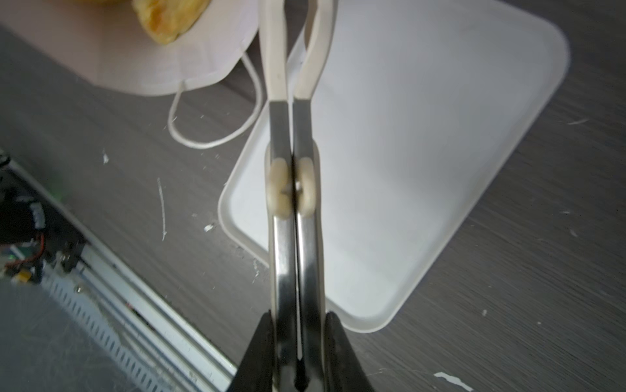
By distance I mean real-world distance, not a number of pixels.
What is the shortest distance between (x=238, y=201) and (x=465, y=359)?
0.28 metres

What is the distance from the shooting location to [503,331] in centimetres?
20.6

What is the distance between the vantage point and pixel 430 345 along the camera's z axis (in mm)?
222

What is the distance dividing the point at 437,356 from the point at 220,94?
0.36 meters

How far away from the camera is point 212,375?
0.29m

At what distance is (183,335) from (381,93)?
14.55 inches

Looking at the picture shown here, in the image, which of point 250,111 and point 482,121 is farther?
point 250,111

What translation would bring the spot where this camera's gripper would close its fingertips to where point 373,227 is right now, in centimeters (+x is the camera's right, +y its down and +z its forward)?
(7.8, -2.2, 13.3)

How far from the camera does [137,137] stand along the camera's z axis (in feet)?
0.99

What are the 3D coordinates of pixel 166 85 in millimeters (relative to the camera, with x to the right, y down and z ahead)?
(-134, -107, 221)

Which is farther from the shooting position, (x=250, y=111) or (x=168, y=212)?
(x=168, y=212)

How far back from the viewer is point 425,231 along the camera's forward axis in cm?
21.6

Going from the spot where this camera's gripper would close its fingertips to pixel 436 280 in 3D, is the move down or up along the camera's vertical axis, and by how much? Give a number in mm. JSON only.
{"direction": "down", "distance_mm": 26}

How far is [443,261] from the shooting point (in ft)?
0.71

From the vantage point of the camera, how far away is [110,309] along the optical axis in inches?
12.68

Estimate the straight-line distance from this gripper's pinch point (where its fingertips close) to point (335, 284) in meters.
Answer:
0.16

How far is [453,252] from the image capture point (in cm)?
21.3

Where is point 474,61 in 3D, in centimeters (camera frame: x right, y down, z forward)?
(16.1, -11.7, 20.0)

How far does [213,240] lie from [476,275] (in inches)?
11.31

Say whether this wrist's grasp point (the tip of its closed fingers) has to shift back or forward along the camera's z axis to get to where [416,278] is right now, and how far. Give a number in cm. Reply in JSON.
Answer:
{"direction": "forward", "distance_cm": 12.1}

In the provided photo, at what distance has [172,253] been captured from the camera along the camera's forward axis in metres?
0.29

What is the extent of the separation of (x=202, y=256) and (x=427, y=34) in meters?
0.34

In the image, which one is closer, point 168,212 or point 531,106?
point 531,106

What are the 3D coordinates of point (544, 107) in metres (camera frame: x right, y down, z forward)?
(0.215, -0.075, 0.191)

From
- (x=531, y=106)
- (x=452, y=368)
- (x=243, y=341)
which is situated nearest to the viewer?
(x=531, y=106)

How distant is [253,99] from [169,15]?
10.6 cm

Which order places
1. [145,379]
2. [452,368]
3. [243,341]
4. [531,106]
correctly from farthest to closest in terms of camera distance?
[145,379] → [243,341] → [452,368] → [531,106]
